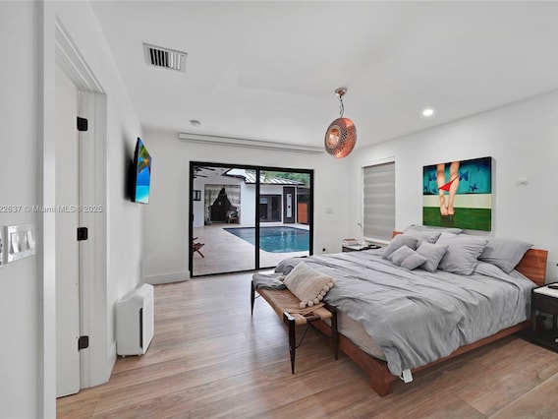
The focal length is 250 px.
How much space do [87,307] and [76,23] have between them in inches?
72.6

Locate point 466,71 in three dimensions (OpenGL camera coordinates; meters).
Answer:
(1.75, 1.29, -2.27)

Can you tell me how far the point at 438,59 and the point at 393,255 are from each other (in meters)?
2.23

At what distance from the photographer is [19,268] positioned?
0.91 metres

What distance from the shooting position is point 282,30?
184 centimetres

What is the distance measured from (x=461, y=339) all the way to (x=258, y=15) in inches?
112

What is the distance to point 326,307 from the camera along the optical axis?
230cm

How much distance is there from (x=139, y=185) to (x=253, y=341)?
6.57 ft

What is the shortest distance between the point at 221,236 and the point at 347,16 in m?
5.49

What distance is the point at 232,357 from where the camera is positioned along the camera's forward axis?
227cm

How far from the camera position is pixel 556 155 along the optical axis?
2.55m

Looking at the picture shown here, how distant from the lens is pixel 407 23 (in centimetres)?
171

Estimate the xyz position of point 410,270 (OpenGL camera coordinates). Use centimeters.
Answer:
(156, -73, -291)

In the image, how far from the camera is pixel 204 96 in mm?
3002

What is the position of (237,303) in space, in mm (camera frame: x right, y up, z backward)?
(-564, -1296, -3515)

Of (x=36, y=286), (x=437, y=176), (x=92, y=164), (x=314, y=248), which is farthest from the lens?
(x=314, y=248)

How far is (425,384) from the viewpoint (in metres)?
1.86

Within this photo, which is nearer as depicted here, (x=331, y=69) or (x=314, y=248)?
(x=331, y=69)

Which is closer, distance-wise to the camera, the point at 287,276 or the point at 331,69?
the point at 331,69

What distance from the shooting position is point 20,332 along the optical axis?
90 centimetres

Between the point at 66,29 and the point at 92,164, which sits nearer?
the point at 66,29

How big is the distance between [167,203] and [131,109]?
1820 millimetres

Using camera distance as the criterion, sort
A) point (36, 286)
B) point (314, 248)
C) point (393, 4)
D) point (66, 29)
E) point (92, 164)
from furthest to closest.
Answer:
point (314, 248), point (92, 164), point (393, 4), point (66, 29), point (36, 286)
